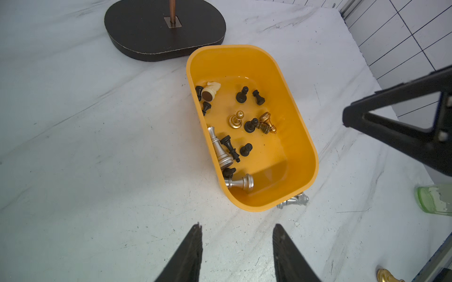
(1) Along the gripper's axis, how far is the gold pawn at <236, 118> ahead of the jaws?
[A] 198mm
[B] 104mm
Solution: [A]
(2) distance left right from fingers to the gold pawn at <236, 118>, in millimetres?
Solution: Right 8mm.
